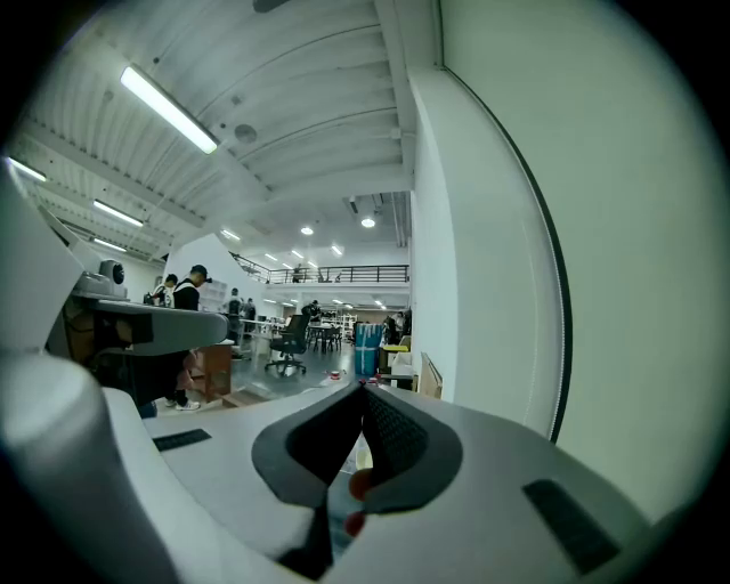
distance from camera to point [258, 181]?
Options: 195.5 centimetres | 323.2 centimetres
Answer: 195.5 centimetres
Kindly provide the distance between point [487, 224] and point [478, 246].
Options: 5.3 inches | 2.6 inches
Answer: 2.6 inches
